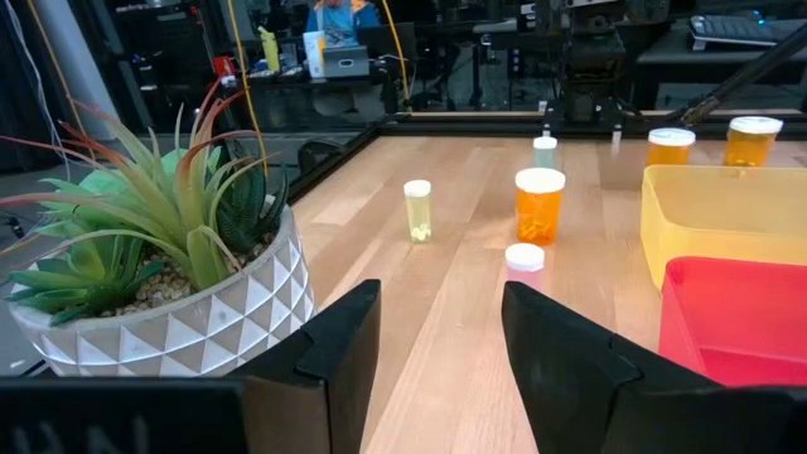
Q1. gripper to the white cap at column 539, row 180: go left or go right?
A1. right

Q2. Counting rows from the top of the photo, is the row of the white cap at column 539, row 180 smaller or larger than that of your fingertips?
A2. smaller

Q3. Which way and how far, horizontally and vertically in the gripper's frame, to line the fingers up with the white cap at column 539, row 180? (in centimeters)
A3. 11 to the right, 3 down

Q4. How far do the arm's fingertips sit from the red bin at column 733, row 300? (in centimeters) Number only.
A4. 25

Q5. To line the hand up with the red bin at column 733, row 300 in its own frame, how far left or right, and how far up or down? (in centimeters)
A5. 20 to the right, 7 down

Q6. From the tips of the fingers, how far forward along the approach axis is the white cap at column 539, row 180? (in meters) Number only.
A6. 0.28

